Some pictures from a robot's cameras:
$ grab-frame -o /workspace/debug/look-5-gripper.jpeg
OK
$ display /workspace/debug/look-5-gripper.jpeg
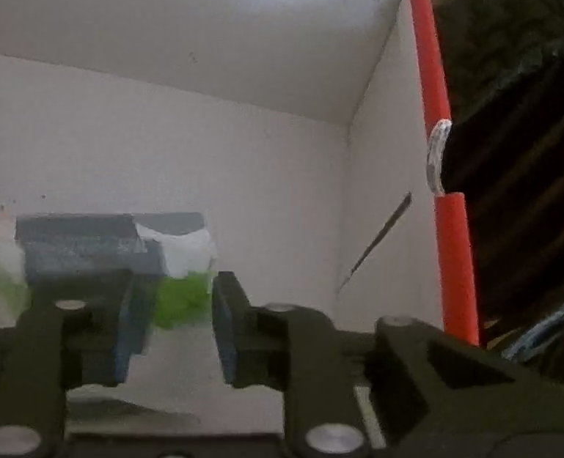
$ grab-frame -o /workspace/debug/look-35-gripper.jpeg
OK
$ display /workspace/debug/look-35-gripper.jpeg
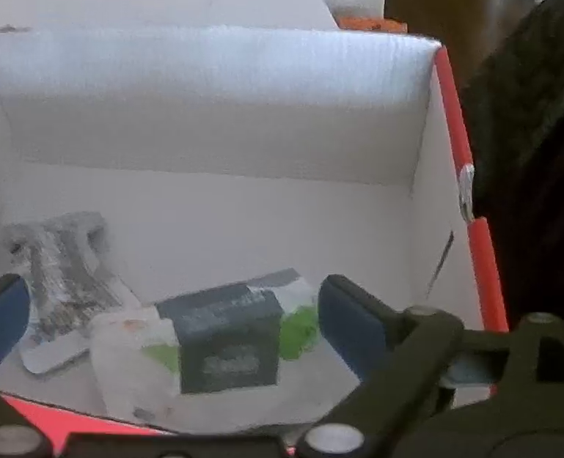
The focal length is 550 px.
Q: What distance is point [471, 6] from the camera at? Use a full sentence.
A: The depth of point [471, 6] is 207.2 cm.
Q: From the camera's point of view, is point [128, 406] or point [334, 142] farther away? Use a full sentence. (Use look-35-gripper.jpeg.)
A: Comparing point [128, 406] and point [334, 142], the more distant object is point [334, 142].
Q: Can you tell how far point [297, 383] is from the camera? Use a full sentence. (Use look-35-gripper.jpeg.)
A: From where the picture was taken, point [297, 383] is about 25.3 cm away.
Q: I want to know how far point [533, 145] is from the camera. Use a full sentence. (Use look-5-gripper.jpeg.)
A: Seen from the camera, point [533, 145] lies at a depth of 55.8 cm.
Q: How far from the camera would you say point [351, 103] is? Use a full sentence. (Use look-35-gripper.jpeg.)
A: The distance between the camera and point [351, 103] comes out to 31.1 cm.
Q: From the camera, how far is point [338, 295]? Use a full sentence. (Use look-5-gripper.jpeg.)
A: The distance between the camera and point [338, 295] comes out to 24.7 cm.
